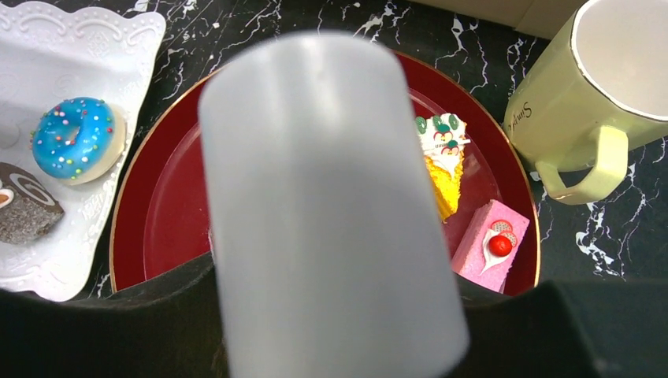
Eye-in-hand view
If this photo were mirrored horizontally, on which side of the yellow cake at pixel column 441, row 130 would the gripper appear, left or right?
a. left
b. right
b. right
Going to the yellow cake and then back again, does the gripper move rightward first, in the camera's view?
a. yes
b. no
a. yes
Was the camera aimed too far left to have the white stand at pixel column 10, row 133 centred?
a. no
b. yes
a. no
In photo terms, if a rope tied to the white stand at pixel column 10, row 133 is pulled rightwards, does the white stand at pixel column 10, row 133 move toward the centre or away from the centre?
a. away from the centre
b. toward the centre
b. toward the centre
